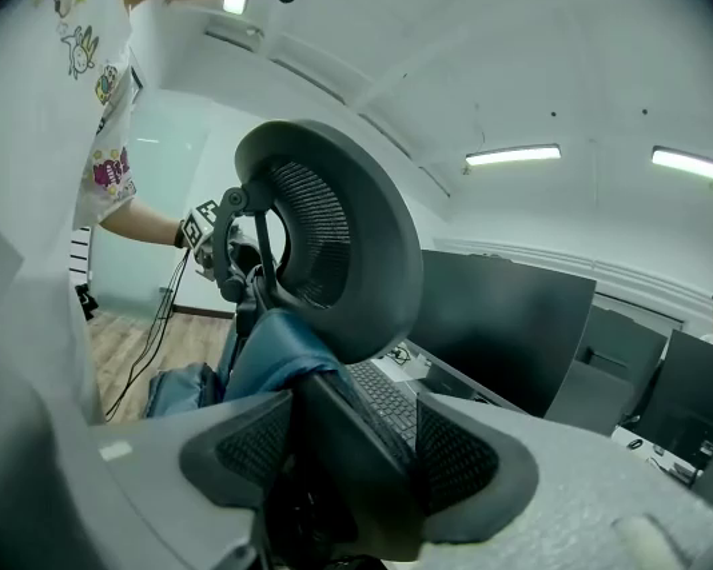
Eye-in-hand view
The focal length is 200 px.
(1) Find the distance between pixel (431, 235) and the camera. In m, please. A rough figure will do. Just the number.
Solution: 3.6
(2) What distance separates pixel (453, 172) from the camera (m)? A rough figure will do. Just the number.
Solution: 3.2
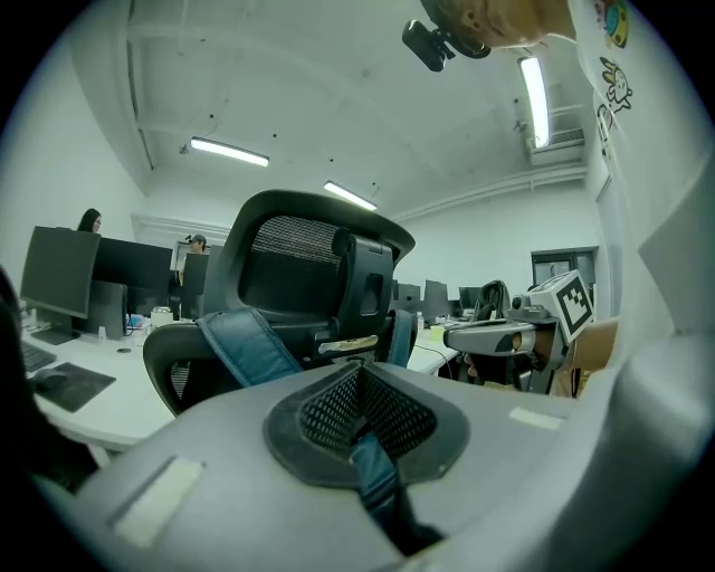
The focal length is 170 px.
(3) Find the distance between pixel (425, 363) and the camera. In m, please. A rough figure will do. Just the number.
Solution: 0.6
(4) What distance separates pixel (285, 333) from the camera (m)? A rough figure will do. Just the number.
Solution: 0.2
